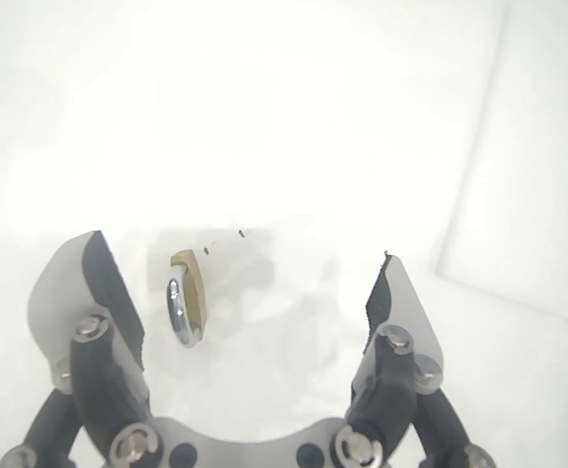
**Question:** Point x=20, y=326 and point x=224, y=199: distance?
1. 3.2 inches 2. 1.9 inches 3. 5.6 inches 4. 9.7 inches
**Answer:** 3

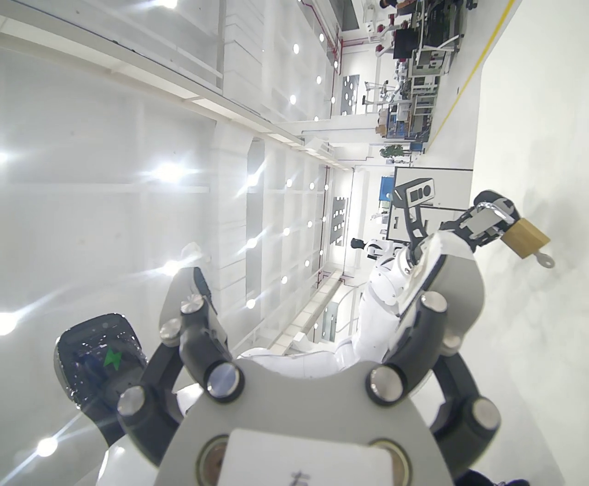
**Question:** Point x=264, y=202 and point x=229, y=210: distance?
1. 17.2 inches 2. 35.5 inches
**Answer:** 2

